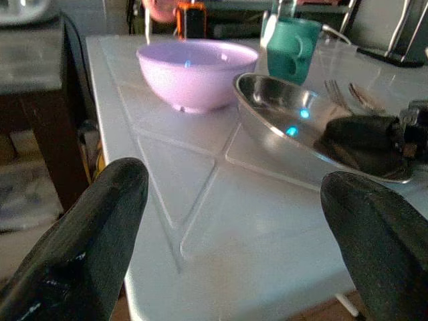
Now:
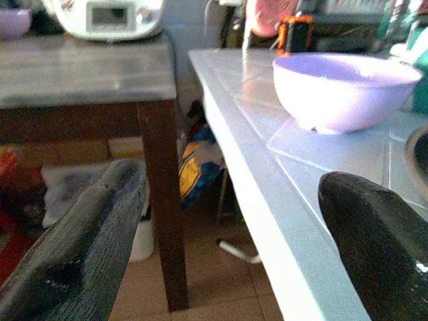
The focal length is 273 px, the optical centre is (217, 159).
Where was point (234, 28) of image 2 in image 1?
[134, 13]
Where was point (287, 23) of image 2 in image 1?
[182, 10]
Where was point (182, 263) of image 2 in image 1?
hidden
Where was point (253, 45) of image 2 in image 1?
[155, 31]
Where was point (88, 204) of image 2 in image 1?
on the gripper
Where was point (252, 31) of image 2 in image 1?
[151, 17]
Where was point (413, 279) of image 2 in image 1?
on the gripper
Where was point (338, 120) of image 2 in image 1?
[198, 100]
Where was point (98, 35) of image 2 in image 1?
out of view
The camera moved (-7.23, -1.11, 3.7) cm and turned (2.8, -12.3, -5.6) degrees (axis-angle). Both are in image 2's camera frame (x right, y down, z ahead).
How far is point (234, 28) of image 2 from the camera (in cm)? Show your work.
Match in image 1: (134, 13)
Lens distortion: small
Corrected for the turn = (134, 13) rotated by (-2.8, 12.3, 5.6) degrees = (209, 30)
Parallax in x = 209 - 234 = -25 px
Pixels from centre = 209 - 217 = -8 px
Depth = (focal length * move right - pixels from centre * move ahead) / parallax = (273 * (-7.23) - (-8) * 3.7) / (-25) = (-1973.79 - (-29.6)) / (-25) = -1944.19 / (-25) = 77.8 cm
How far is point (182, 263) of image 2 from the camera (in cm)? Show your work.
Match in image 1: hidden, so can't triangulate
Estimated depth ≈ 70.8 cm
